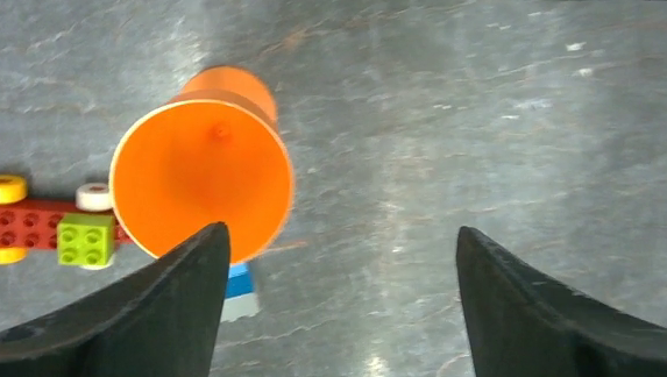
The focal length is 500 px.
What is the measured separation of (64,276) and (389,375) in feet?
0.997

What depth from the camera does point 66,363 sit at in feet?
0.205

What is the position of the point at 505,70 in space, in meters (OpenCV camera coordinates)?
(0.141, -0.097, 0.402)

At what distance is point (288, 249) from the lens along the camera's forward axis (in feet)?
1.419

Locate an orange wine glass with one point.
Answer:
[201, 176]

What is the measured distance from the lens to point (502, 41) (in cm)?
39.4

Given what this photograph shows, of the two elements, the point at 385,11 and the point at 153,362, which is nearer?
the point at 153,362

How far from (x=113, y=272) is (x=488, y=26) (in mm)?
362

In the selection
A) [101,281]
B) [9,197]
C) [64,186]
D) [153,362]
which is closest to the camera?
[153,362]

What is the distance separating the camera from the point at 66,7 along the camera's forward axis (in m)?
0.348

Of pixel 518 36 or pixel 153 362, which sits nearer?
pixel 153 362

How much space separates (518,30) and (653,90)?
5.61 inches

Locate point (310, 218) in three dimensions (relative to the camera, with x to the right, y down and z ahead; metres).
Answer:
(-0.019, 0.025, 0.425)

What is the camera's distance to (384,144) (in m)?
0.412

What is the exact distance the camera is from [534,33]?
15.55 inches

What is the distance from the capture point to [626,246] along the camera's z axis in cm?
47.8

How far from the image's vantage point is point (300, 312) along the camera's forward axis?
0.456 metres

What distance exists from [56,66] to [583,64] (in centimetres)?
41.0
